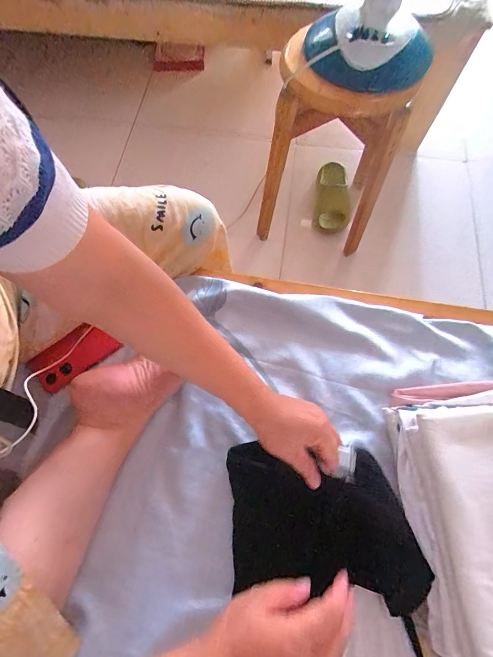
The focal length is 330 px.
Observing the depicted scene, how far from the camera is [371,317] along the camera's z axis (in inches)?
20.68

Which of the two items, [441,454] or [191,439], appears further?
[191,439]

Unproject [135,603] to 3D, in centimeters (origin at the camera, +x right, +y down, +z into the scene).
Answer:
(-13.6, 33.7, 39.8)

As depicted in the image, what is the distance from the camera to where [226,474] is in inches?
17.70

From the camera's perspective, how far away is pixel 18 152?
0.636 feet

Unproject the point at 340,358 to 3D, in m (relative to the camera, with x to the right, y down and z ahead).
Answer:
(0.143, 0.045, 0.497)

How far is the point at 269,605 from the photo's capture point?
29.1 cm

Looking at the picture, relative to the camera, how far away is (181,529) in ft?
1.398

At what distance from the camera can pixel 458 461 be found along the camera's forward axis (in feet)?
1.200

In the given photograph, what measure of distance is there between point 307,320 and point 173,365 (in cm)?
24.4

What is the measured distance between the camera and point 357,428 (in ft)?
1.521

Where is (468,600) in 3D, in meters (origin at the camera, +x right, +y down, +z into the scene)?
(0.228, 0.280, 0.335)

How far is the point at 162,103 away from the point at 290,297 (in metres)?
1.261

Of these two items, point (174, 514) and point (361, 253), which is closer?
point (174, 514)

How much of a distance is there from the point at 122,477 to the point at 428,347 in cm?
48.8

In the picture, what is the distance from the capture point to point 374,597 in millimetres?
387

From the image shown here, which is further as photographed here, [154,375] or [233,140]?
[233,140]

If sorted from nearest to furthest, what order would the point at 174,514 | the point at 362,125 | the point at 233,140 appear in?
the point at 174,514, the point at 362,125, the point at 233,140

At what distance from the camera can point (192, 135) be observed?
1379 mm

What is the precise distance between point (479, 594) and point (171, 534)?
1.135ft

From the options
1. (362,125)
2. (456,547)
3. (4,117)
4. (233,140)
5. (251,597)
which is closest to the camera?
(4,117)

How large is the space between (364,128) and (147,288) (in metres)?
0.684

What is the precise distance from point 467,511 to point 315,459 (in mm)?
170
